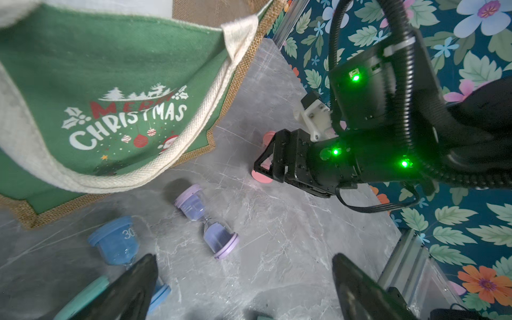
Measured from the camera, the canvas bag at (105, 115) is 6 in away.
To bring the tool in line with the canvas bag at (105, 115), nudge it left.
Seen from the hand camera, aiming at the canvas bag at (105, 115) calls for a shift up.
